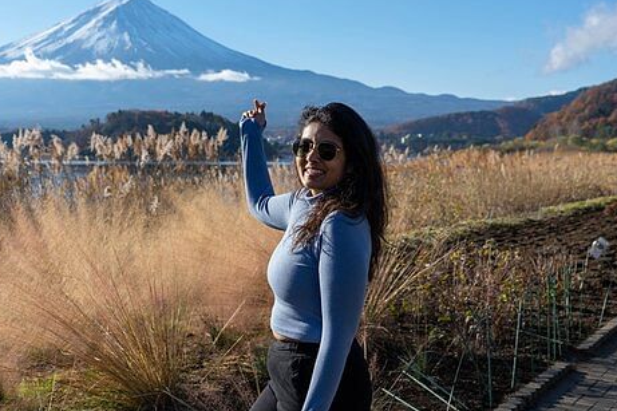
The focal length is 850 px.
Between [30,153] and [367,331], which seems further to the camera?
[30,153]

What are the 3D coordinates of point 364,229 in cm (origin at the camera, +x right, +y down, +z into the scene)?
(17, 7, 262)

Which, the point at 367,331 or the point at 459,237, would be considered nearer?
the point at 367,331

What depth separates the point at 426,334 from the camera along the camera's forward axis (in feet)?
21.3

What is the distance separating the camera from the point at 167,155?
1239cm

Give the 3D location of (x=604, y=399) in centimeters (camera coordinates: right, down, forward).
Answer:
(193, 127, 570)

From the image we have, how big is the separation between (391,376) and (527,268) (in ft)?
9.90

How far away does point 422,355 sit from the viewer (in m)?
5.84

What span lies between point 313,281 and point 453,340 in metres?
3.95

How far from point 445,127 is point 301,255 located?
71.3 meters

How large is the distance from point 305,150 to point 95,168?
30.9 feet

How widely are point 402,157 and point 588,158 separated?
11.4 m

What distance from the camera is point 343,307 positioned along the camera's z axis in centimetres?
249

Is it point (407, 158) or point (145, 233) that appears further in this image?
point (407, 158)

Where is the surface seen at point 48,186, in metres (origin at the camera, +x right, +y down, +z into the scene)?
(-3.25, -0.23, 10.48)

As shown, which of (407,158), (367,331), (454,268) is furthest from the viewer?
(407,158)

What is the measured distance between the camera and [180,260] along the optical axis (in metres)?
6.35

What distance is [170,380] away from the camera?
15.8 ft

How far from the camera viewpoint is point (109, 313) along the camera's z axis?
469 centimetres

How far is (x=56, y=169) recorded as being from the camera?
36.8 feet

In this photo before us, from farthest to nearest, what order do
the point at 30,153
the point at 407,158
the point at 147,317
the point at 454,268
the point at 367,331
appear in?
the point at 407,158 > the point at 30,153 > the point at 454,268 > the point at 367,331 > the point at 147,317

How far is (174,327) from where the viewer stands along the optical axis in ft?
16.8

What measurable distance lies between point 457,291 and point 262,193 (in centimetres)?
362
